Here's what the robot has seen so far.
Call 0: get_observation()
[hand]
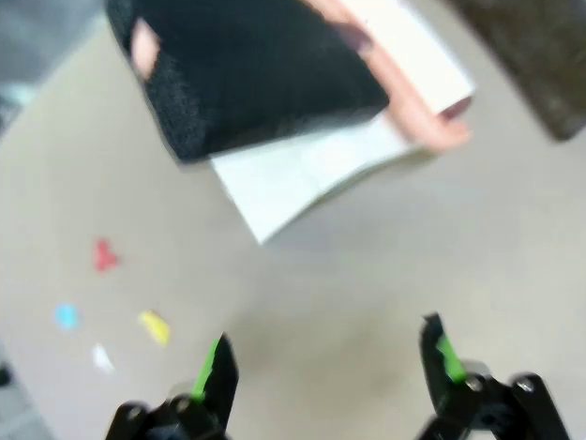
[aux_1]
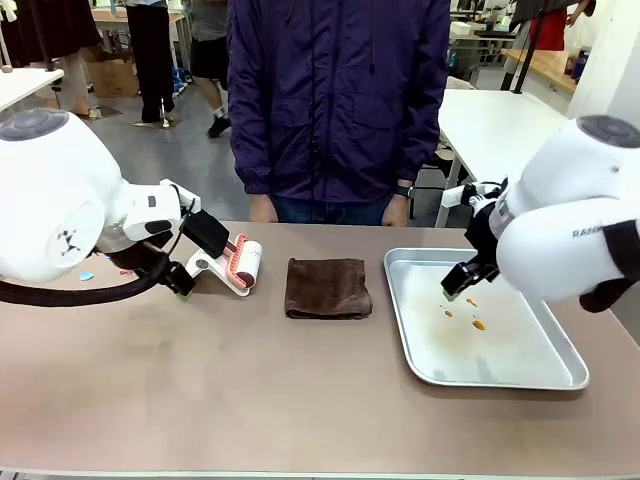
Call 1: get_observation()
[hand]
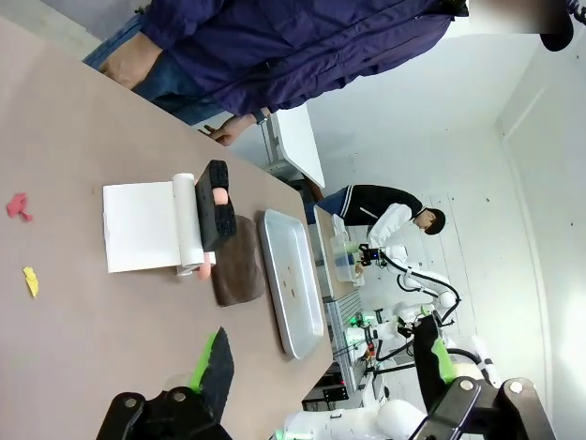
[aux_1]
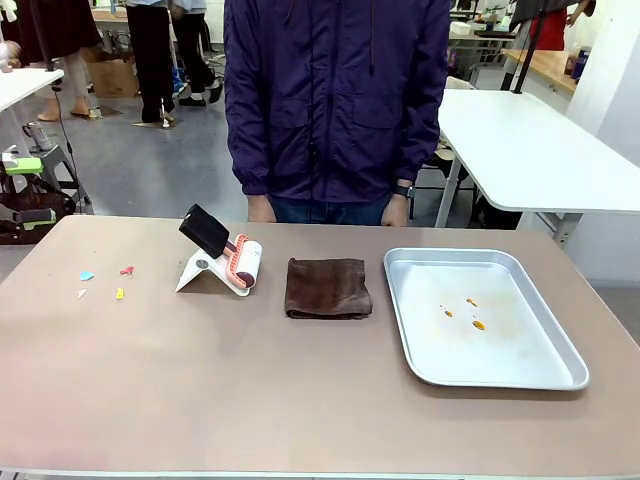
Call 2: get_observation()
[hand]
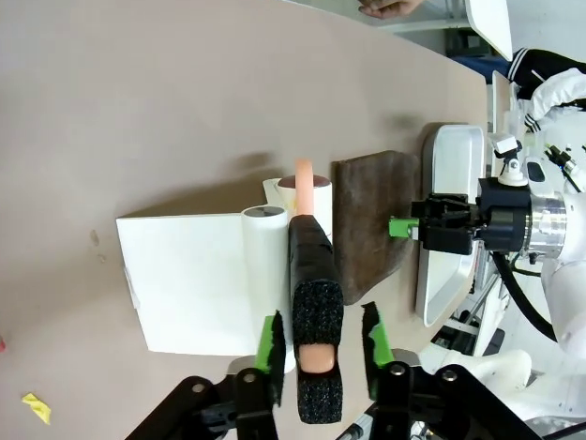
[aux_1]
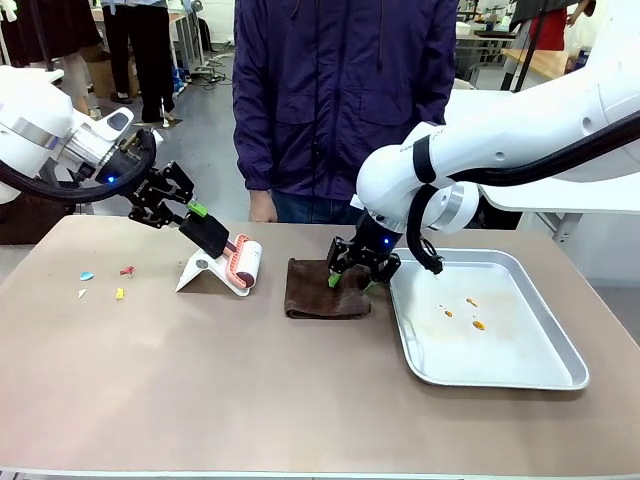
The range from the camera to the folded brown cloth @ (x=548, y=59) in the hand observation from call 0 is 7.3 in.
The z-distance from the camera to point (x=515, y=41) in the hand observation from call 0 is 7.6 in.
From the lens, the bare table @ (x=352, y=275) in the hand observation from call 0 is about 8.4 in away.
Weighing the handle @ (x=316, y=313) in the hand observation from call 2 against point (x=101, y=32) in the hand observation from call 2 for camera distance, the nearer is the handle @ (x=316, y=313) in the hand observation from call 2.
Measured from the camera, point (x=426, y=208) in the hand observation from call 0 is 8.2 in away.
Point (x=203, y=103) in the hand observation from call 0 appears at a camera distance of 2.8 in.
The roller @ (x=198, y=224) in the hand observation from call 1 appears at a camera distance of 14.8 in.
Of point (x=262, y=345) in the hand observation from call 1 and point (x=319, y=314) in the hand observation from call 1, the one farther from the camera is point (x=319, y=314) in the hand observation from call 1.
